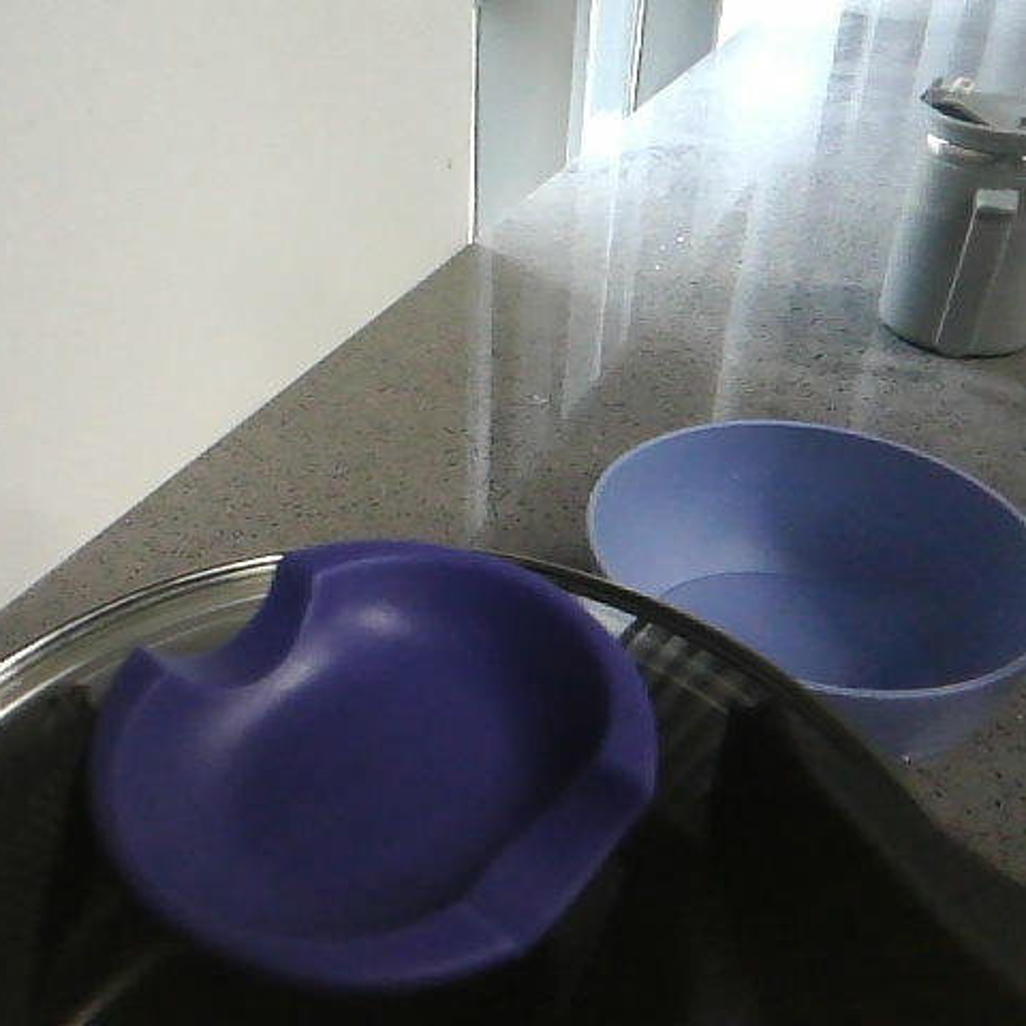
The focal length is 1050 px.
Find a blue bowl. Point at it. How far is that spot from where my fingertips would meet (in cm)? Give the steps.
Where the fingertips would meet: pixel (414, 770), depth ≈ 11.6 cm
Blue bowl: pixel (366, 796), depth ≈ 11.1 cm
Forward = object depth - fingertip depth = 11.1 - 11.6 = -0.5 cm
Right of the fingertips ≈ -0.5 cm
Down from the fingertips ≈ 0.1 cm
Straight-line distance = √(forward² + right² + down²) = √((-0.5)² + (-0.5)² + 0.1²) = 0.7 cm
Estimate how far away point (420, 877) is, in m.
0.103
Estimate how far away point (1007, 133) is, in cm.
53.5
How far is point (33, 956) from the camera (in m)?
0.095
